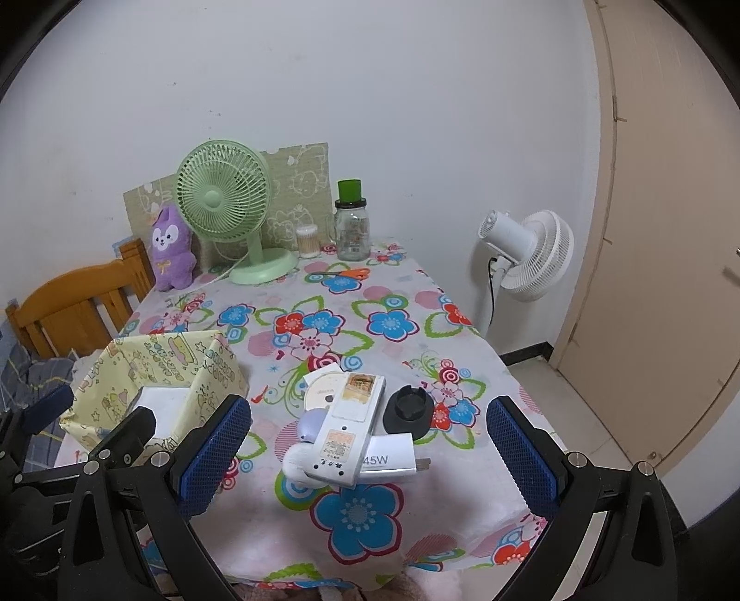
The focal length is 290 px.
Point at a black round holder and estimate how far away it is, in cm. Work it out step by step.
Location: (410, 409)
Edge pixels: (386, 405), (432, 418)
Size in the image = √((432 − 386)² + (418 − 405)²) = 48 px
Physical size ≈ 5.4 cm
Distance = focal length × physical size / size in the image = 290 × 5.4 / 48 = 32.6 cm
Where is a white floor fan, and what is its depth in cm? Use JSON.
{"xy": [532, 254], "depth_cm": 67.6}
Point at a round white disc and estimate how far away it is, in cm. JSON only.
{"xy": [326, 391], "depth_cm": 30.1}
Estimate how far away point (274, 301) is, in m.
0.527
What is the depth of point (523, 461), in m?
0.075
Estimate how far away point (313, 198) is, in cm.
68.9
